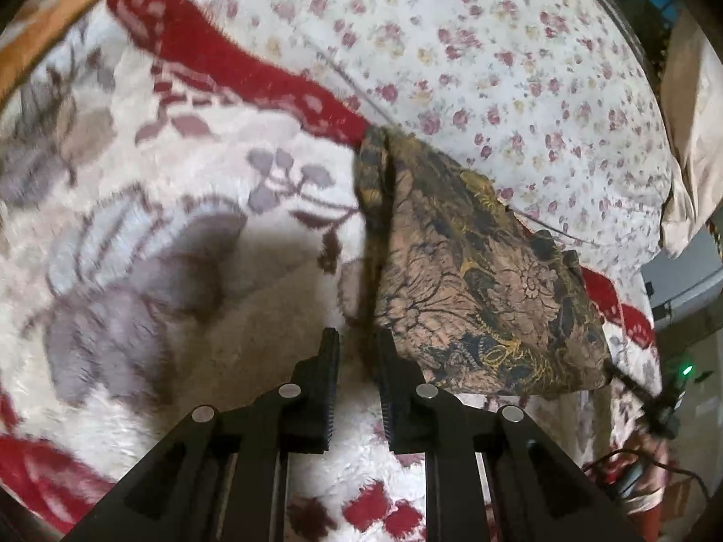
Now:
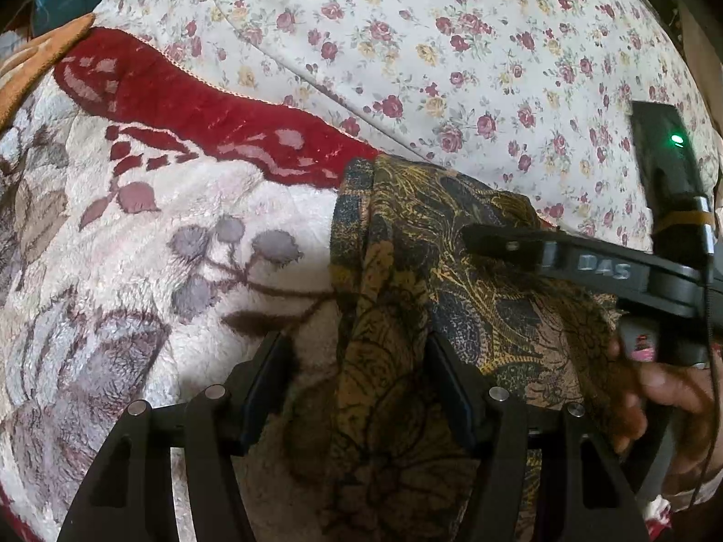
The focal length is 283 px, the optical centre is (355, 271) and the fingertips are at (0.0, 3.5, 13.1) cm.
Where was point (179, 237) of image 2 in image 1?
[254, 154]
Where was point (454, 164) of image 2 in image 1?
[430, 144]
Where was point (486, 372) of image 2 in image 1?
[463, 269]
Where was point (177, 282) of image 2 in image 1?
[253, 186]
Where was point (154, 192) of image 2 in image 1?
[208, 124]
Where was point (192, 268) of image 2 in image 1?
[262, 179]
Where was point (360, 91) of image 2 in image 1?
[367, 76]
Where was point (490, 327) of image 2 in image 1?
[462, 245]
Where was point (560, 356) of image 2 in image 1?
[507, 279]
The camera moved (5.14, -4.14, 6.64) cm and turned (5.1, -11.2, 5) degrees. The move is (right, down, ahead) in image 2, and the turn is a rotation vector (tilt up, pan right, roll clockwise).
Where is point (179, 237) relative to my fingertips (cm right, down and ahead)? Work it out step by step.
In image 1: (254, 154)
Lens distortion: too large to triangulate
Estimated depth: about 12.7 cm
Right of the camera: about -9.2 cm
Down from the camera: about -1.8 cm
From the fingertips = (right, down, depth) - fingertips = (-9.2, -1.8, 12.7) - (0.0, 3.5, 13.1) = (-9.2, -5.3, -0.4) cm
Between the fingers? no
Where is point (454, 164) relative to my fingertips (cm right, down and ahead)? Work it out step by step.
In image 1: (430, 144)
Lens distortion: too large to triangulate
Estimated depth: about 30.0 cm
Right of the camera: about 11.7 cm
Down from the camera: about -12.5 cm
From the fingertips = (right, down, depth) - fingertips = (11.7, -12.5, 30.0) - (0.0, 3.5, 13.1) = (11.7, -16.0, 16.9) cm
Between the fingers? no
